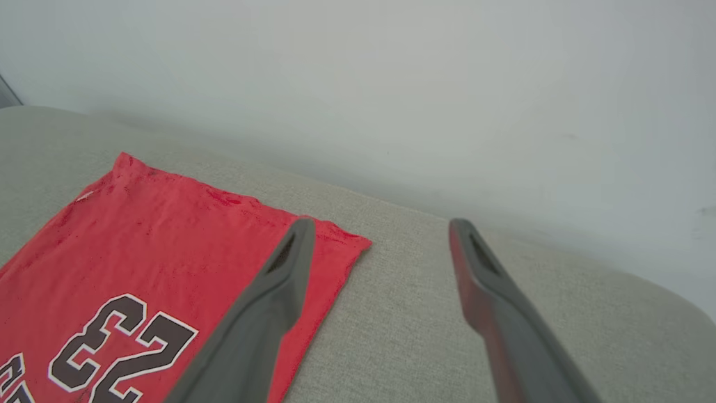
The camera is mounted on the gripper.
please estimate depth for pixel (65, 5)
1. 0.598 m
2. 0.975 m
1.
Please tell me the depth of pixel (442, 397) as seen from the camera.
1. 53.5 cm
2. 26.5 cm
2.
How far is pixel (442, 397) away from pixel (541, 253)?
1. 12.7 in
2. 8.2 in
2.
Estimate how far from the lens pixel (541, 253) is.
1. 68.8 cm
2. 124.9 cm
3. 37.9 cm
3.
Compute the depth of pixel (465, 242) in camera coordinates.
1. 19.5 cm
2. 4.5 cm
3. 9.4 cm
3.
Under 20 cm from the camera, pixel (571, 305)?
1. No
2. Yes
1.
